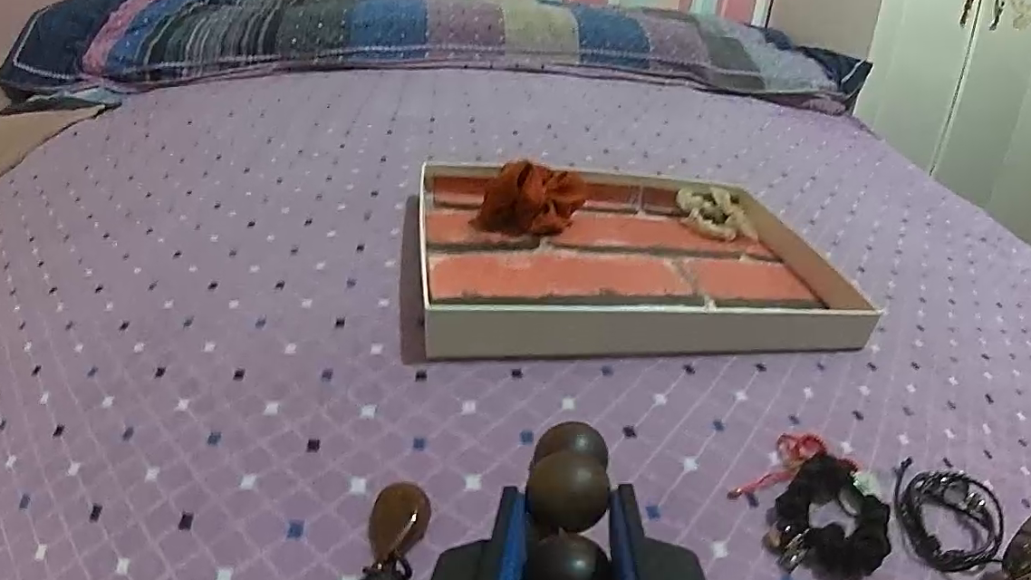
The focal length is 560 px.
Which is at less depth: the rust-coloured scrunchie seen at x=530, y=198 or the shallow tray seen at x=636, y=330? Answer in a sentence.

The shallow tray is closer to the camera.

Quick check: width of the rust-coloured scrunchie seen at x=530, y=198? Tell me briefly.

3.1in or so.

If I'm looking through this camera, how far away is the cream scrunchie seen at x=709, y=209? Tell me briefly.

Roughly 20.5in.

